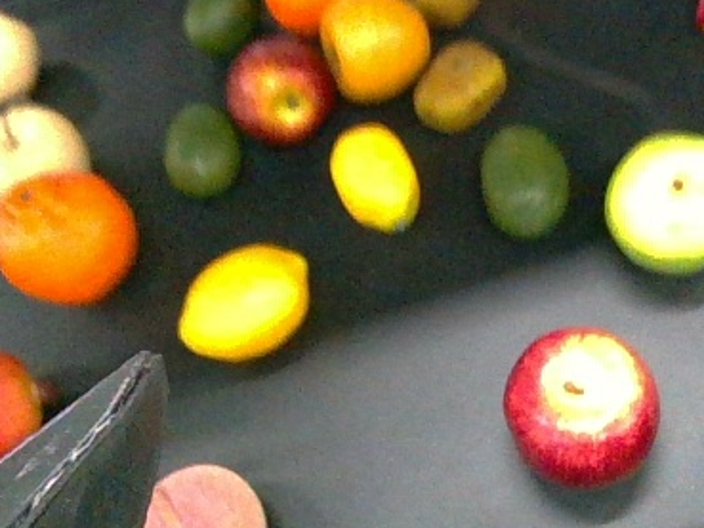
What's the camera depth reading for the point at [390, 94] (centimetres)?

61.3 centimetres

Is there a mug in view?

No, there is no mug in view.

How much more remote from the camera is the lemon at [374, 176] than the point at [624, 399] (centimetres)?

14.1 centimetres

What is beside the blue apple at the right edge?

That apple is green, not blue.

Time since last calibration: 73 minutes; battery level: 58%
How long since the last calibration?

73 minutes

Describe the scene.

Many pieces of fruit are spread over a dark grey surface, in red, yellow, orange and green. Part of a dark gripper finger shows at the lower left.

